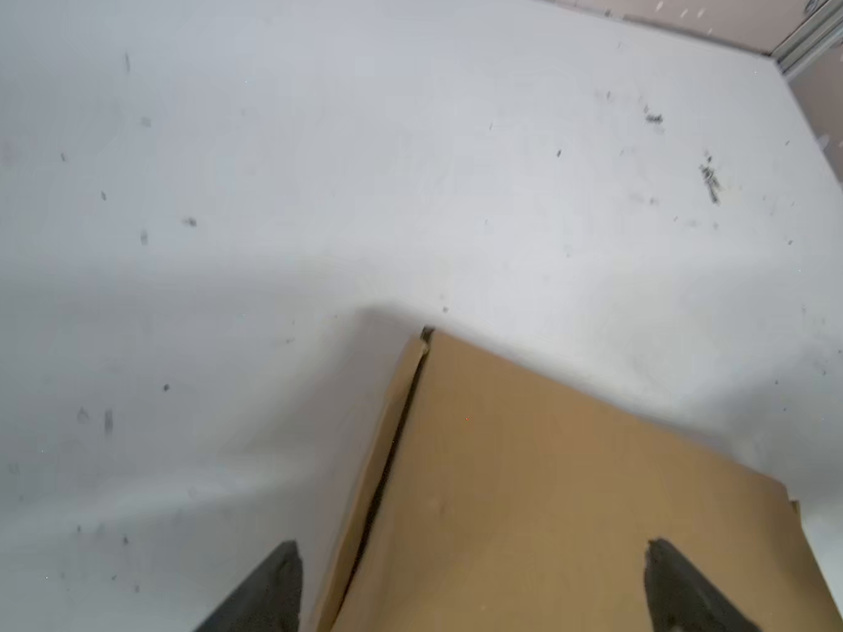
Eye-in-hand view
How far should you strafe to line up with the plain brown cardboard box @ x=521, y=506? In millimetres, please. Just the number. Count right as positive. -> 25
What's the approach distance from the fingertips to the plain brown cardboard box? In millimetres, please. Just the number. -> 75
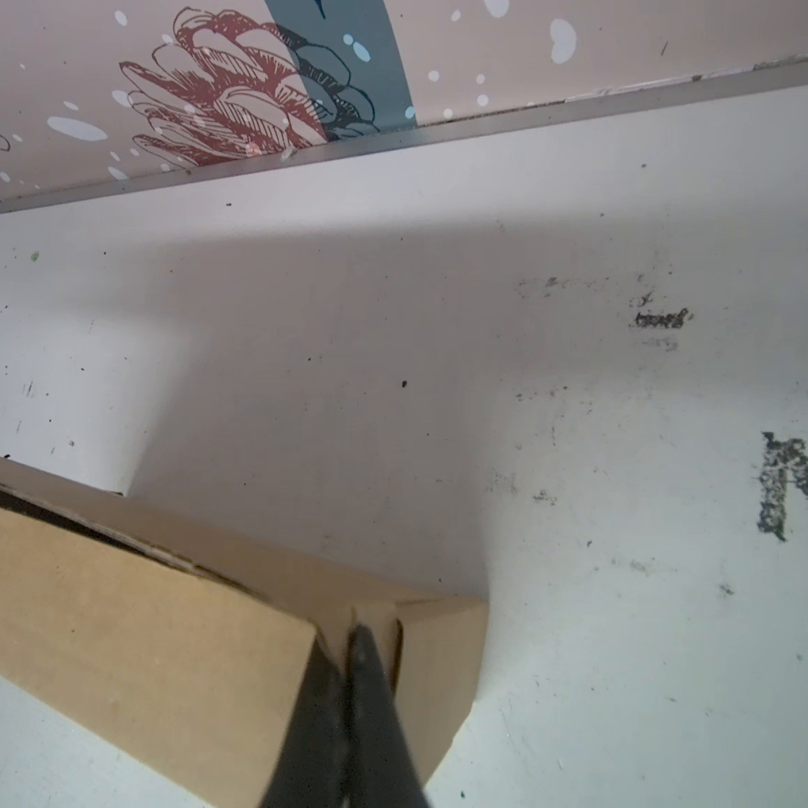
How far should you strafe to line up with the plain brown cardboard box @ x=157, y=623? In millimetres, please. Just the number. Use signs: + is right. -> -53
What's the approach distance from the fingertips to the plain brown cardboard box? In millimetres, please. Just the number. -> 33
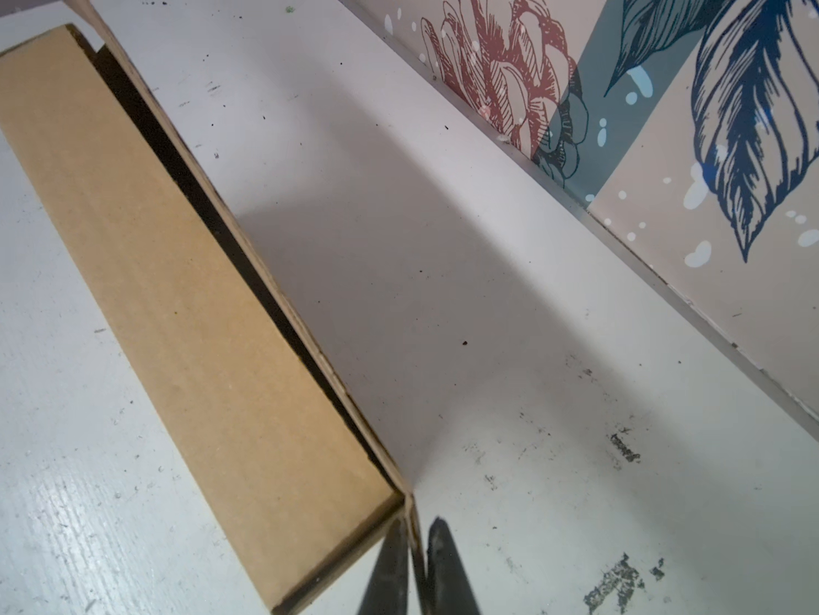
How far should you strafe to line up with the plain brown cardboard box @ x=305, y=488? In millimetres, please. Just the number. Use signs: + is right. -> -36
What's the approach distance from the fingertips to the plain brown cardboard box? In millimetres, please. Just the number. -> 25
